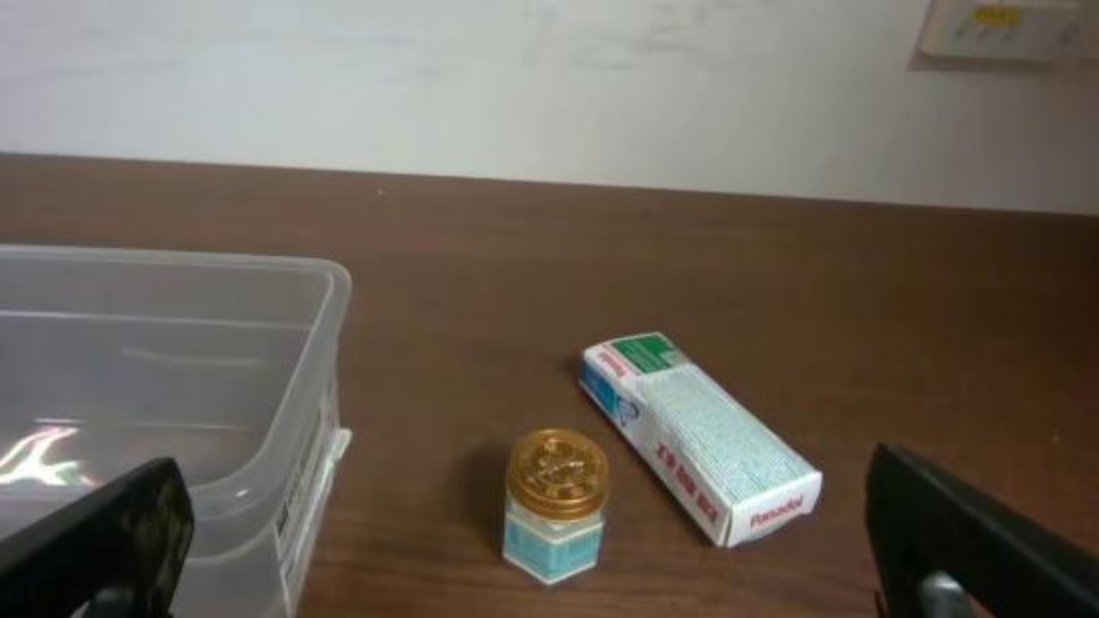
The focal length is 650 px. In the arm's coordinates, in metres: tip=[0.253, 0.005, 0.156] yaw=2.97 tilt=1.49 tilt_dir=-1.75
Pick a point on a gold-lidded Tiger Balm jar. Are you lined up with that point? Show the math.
Gold-lidded Tiger Balm jar: at (557, 471)
Going straight down, the gripper lands: below the picture
Error right in the picture ~ 0.027 m
Error up in the picture ~ 0.112 m
Picture right, in the arm's axes = (cos(yaw), sin(yaw)) = (cos(2.97), sin(2.97)) = (-0.985, 0.171)
Picture up, in the arm's axes = (-sin(yaw), cos(yaw)) = (-0.171, -0.985)
Move = error right * picture right + error up * picture up = 0.027 * (-0.985, 0.171) + 0.112 * (-0.171, -0.985) = (-0.046, -0.106) m
Target = tip + move = (0.253, 0.005) + (-0.046, -0.106) = (0.207, -0.101) m
Length of the move = sqrt((-0.046)**2 + (-0.106)**2) = 0.116 m
Lined up (within 0.02 m)? 0.116 >= 0.02, so no
